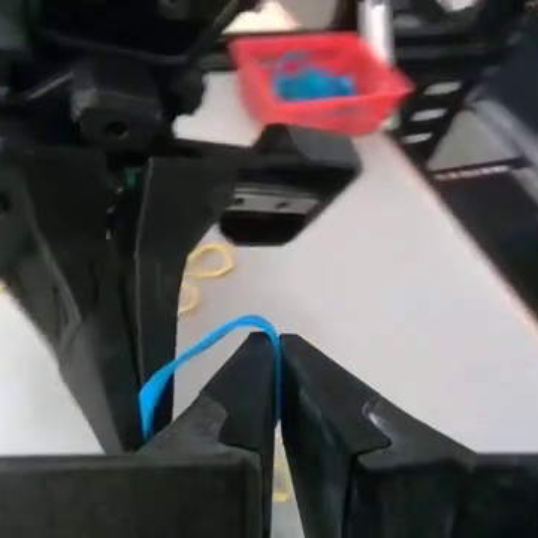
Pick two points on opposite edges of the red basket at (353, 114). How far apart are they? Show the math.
True size ≈ 17.2 cm
Edges: (239, 84), (411, 84)
Size in the image = 411 - 239 = 172 px
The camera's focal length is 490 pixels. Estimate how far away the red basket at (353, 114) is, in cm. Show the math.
Distance from the camera = focal length * true size / size in the image = 490 * 17.2 / 172 = 49.0 cm
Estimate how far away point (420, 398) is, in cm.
33.5
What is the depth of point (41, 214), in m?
0.114
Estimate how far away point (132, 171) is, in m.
0.137
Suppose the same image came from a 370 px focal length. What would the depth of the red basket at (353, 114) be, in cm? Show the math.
Distance from the camera = focal length * true size / size in the image = 370 * 17.2 / 172 = 37.0 cm
